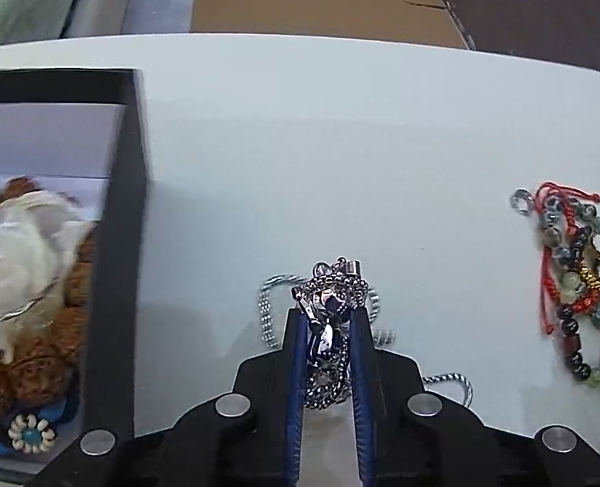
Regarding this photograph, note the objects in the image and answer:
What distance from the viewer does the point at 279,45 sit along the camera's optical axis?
0.720ft

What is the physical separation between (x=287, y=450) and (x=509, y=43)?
1.02m

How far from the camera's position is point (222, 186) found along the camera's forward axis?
6.95 inches

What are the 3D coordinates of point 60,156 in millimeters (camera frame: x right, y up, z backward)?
(-90, 31, -145)

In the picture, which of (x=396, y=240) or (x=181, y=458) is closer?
(x=181, y=458)

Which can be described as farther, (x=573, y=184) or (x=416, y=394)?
(x=573, y=184)

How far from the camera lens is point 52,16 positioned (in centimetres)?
32.9

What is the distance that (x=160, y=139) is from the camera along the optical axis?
181 mm

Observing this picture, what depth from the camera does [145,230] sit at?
16.1 cm

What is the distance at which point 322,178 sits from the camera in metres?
0.19

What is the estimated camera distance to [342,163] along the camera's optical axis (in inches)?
7.57

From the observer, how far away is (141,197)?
152 millimetres

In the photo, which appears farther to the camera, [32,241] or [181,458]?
[32,241]

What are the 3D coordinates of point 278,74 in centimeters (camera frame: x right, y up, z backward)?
(-1.1, 8.4, -20.9)

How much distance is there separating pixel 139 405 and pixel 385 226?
0.12m

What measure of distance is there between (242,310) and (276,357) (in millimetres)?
58

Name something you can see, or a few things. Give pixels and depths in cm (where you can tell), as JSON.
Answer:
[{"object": "silver chain necklace", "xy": [330, 302]}, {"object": "white table", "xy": [323, 153], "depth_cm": 19.3}]

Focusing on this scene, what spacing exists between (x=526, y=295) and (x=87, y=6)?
0.58 meters
